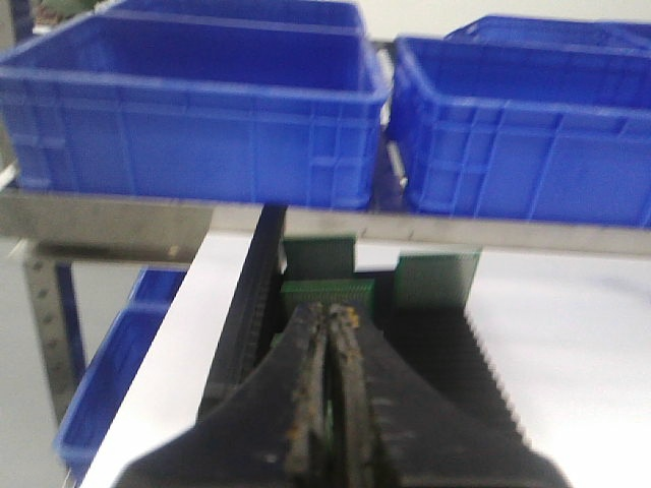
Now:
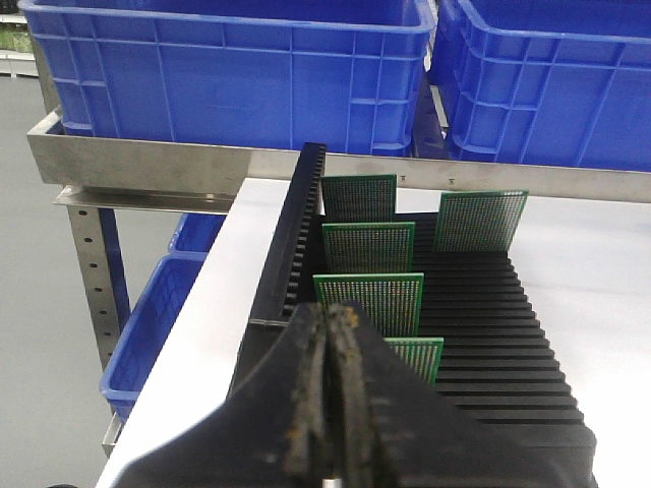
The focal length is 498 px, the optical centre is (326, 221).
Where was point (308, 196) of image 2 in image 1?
[269, 255]
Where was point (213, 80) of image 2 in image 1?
[175, 139]
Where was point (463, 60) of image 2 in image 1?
[417, 123]
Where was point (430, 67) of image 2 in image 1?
[387, 126]
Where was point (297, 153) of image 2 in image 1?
[258, 212]
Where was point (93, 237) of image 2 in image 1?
[47, 292]
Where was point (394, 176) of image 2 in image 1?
[354, 234]
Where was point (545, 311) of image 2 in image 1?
[502, 367]
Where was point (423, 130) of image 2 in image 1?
[383, 187]
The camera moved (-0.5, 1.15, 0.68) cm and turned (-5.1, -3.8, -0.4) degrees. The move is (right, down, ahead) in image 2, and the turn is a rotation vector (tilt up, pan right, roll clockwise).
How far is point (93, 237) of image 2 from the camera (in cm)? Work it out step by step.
In image 1: (47, 292)
Lens distortion: small
With the camera's turn undone = (47, 292) rotated by (5.1, 3.8, 0.4) degrees = (91, 244)
Disparity in y = 244 − 237 = 7 px, too small to triangulate
Depth by eye ≈ 80.0 cm
